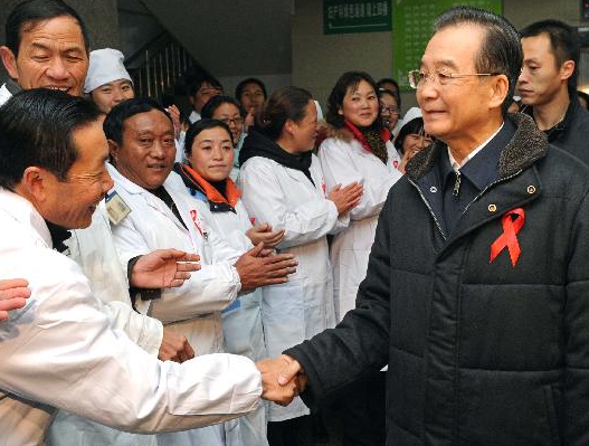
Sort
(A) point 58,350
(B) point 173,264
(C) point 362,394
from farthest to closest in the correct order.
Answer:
1. (C) point 362,394
2. (B) point 173,264
3. (A) point 58,350

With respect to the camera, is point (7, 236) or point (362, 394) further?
point (362, 394)

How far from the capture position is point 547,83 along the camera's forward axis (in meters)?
2.56

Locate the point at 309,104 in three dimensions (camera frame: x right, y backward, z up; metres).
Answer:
(0.07, -3.49, 0.58)

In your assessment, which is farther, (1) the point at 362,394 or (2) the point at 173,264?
(1) the point at 362,394

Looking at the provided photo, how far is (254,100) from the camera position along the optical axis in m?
5.81

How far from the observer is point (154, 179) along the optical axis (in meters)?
2.51

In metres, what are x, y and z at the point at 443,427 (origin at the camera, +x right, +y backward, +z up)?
(0.32, -1.55, -0.44)

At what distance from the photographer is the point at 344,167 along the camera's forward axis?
3.68 m

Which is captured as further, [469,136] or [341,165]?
[341,165]

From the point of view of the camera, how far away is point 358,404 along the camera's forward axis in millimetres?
3411

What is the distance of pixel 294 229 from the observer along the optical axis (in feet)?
10.5

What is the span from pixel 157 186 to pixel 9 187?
40.4 inches

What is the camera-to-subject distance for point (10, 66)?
6.97 ft

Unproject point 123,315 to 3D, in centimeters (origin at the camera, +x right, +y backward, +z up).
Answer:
(-45, -187, -24)

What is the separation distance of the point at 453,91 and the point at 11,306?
1000 millimetres

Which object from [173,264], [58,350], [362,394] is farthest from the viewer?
[362,394]

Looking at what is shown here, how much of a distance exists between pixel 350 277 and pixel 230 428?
126 cm

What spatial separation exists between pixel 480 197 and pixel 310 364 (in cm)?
58

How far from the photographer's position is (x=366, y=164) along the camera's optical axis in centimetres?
370

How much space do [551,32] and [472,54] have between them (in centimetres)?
122

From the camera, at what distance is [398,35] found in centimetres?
786

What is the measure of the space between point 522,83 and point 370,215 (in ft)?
3.99
